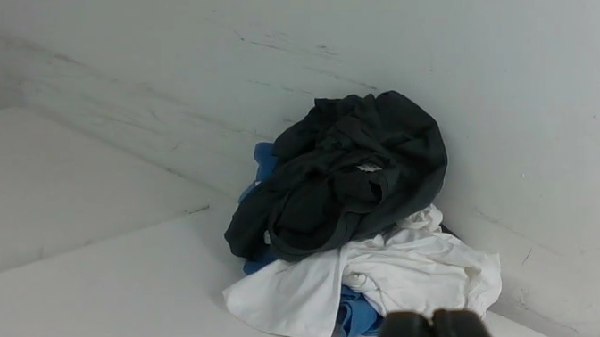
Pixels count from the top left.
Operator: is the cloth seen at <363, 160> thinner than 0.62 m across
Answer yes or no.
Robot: yes
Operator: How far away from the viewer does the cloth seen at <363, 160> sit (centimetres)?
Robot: 92.0
